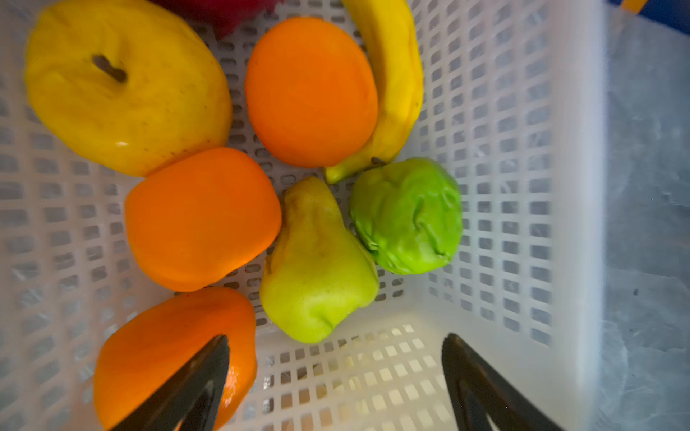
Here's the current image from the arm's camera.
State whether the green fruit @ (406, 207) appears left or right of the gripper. right
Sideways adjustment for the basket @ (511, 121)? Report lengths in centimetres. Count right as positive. 9
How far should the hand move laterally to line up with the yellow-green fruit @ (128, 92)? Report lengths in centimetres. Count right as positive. -8
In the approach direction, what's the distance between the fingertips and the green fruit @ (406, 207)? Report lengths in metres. 0.05
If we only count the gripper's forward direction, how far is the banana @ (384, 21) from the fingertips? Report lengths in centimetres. 12
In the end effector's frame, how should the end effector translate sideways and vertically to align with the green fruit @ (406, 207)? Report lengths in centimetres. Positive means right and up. [4, 3]
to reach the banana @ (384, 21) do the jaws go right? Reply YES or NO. YES
